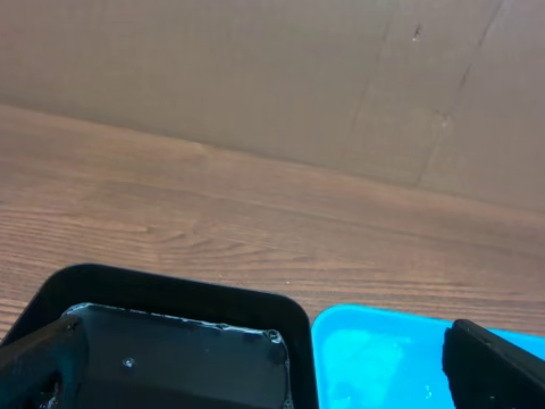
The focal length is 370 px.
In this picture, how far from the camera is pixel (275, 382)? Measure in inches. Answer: ~10.2 inches.
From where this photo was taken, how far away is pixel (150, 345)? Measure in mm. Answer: ~261 millimetres.
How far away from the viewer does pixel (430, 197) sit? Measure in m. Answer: ~0.625 metres.
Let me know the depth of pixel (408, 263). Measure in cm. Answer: ~44.0 centimetres.
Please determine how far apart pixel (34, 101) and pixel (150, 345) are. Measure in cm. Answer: ~51.3 centimetres.
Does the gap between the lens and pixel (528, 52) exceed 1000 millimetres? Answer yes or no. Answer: No.
